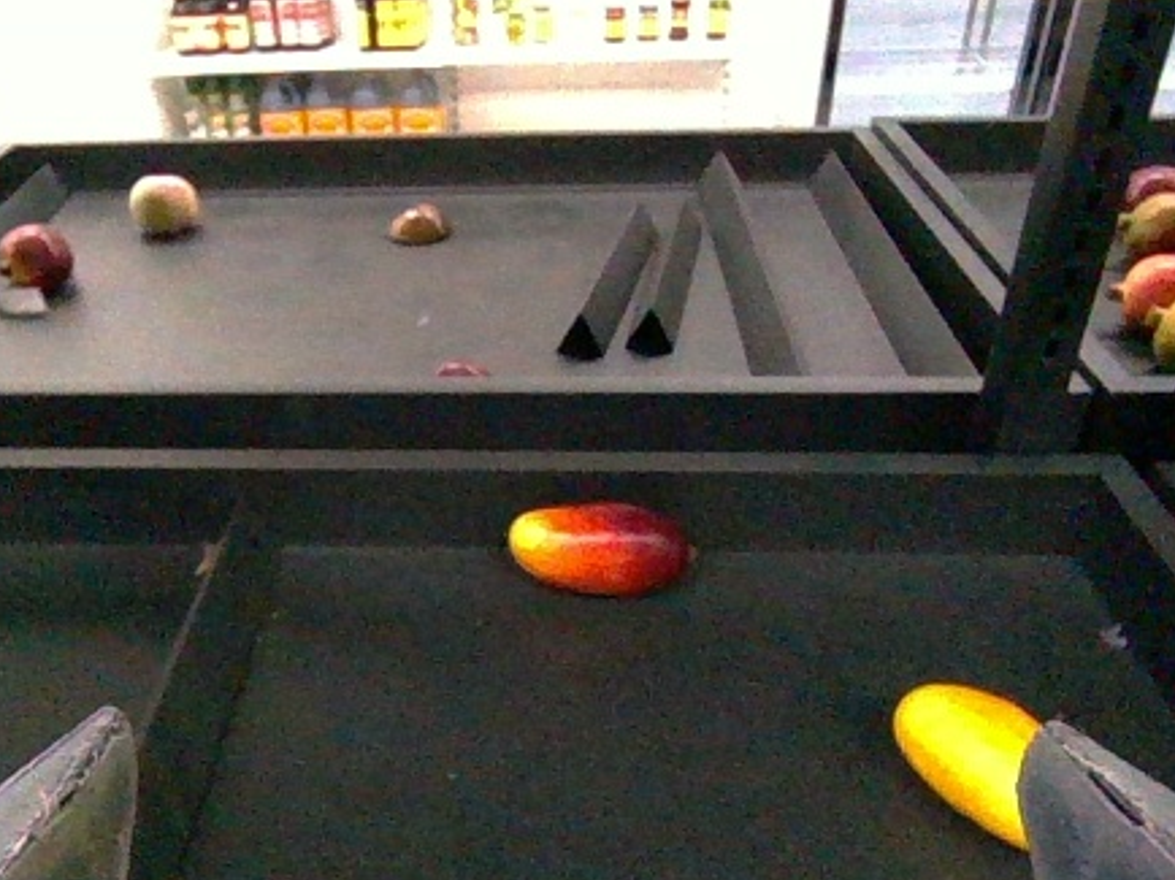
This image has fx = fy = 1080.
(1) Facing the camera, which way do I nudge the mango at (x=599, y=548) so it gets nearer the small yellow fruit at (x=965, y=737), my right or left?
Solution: Left.
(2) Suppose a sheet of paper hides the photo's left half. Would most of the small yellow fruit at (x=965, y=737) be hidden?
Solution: No.
